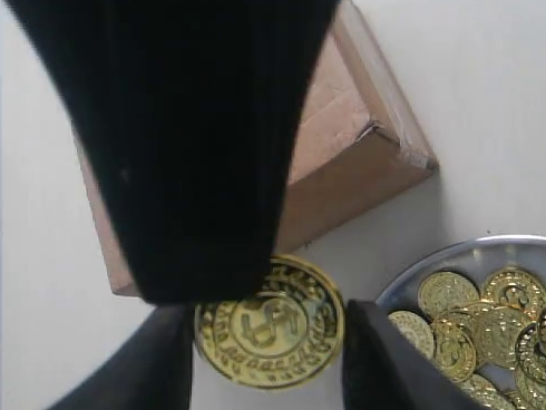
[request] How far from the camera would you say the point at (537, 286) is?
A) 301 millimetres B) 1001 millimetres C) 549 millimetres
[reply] A
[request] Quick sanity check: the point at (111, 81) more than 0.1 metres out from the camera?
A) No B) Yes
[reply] A
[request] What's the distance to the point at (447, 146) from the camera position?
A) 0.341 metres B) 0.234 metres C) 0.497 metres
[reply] A
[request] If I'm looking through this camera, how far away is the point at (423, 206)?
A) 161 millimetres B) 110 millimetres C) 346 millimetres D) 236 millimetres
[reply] C
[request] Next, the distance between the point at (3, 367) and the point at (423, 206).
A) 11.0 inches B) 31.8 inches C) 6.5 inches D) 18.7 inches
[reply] D
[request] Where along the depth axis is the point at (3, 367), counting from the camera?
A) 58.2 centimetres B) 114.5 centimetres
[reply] A
